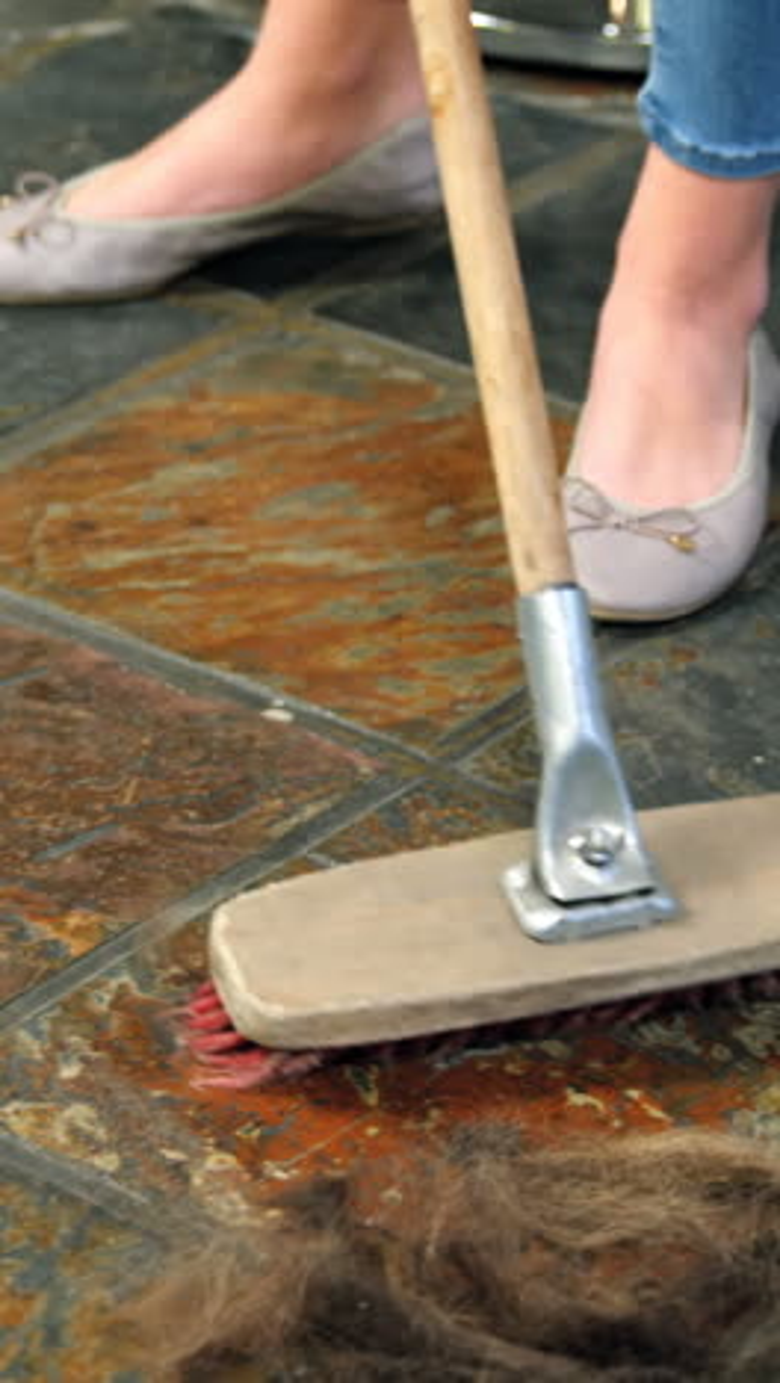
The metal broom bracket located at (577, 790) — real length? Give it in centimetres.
12 cm.

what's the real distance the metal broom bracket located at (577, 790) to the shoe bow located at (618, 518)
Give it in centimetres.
25 cm.

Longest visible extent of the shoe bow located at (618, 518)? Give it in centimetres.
5 cm.

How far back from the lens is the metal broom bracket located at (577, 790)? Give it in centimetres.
119 cm.

